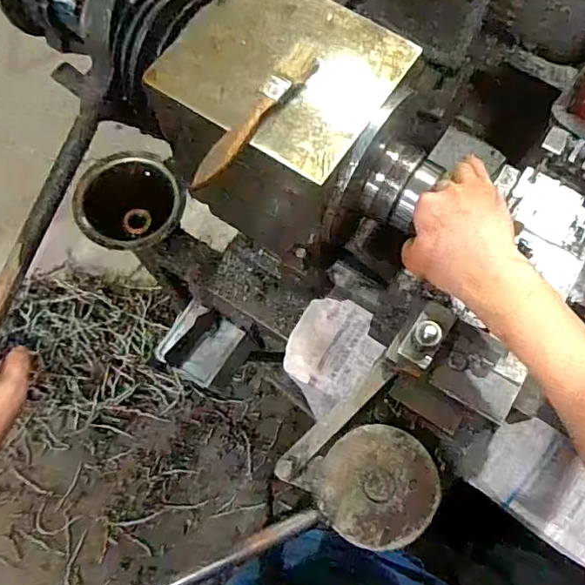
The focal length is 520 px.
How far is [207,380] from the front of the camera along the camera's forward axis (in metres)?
0.701

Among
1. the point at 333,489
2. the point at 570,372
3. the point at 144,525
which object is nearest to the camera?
the point at 570,372

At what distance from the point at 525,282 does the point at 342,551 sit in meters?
0.397

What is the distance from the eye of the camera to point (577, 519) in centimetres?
55.1

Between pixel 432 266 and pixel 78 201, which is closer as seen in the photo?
pixel 432 266

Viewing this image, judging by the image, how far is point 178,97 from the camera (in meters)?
0.416

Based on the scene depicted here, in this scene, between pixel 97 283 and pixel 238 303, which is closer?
pixel 238 303

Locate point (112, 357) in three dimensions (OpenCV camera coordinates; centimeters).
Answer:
(-43.7, 16.0, 131.1)

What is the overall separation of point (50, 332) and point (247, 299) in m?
0.770

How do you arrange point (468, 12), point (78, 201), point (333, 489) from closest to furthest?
1. point (333, 489)
2. point (468, 12)
3. point (78, 201)

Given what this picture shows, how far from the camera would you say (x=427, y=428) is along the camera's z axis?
46.6 cm

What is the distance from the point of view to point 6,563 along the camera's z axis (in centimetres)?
123.3

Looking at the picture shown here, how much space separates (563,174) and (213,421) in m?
1.034

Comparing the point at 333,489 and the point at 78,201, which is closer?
the point at 333,489

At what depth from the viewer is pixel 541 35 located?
580 mm

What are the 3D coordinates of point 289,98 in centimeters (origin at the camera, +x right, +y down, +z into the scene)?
(-0.2, -15.0, 40.7)

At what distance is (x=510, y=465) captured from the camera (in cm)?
57.5

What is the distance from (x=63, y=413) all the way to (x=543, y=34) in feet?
4.160

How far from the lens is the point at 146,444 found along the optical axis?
4.332 ft

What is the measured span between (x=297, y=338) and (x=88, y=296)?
83.9 centimetres

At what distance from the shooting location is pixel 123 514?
1.273 m

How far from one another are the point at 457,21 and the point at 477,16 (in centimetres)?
2.3

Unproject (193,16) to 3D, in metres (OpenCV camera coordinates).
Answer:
(-0.082, -0.231, 0.449)
